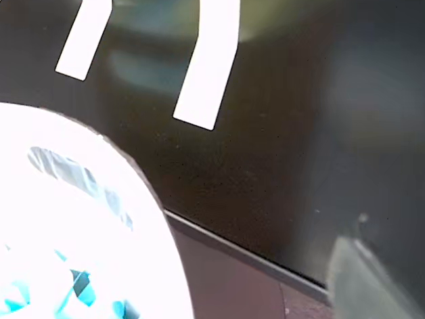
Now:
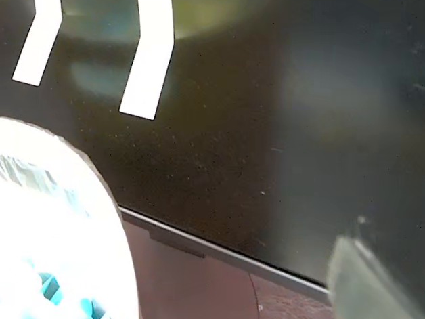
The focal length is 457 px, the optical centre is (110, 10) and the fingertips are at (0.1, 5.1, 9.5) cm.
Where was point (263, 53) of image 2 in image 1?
[314, 52]
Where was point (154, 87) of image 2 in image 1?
[216, 96]
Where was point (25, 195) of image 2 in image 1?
[60, 190]
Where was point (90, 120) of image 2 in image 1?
[131, 116]
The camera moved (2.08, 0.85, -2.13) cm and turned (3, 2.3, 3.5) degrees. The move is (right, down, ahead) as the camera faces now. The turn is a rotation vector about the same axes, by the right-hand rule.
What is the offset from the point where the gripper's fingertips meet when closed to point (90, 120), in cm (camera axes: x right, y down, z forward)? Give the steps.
In image 1: (131, 116)
Lens distortion: small
With the camera's turn undone = (131, 116) rotated by (-3, -2.3, -3.5) degrees = (120, 140)
Parallax in x = 120 − 90 = 30 px
Pixels from centre = 120 − 110 = 10 px
Depth = (focal length × move right − pixels from centre × move ahead) ÷ parallax = (457 × 2.08 − 10 × (-2.13)) ÷ 30 = (950.56 − (-21.3)) ÷ 30 = 971.86 ÷ 30 = 32.4 cm
Right of the camera ≈ -1.5 cm
Down from the camera ≈ 7.3 cm
Offset = (right, down, depth) − fingertips = (-1.5, 7.3, 32.4) − (0.1, 5.1, 9.5) = (-1.6, 2.2, 22.9) cm
Would the fingertips close on that exact spot? no
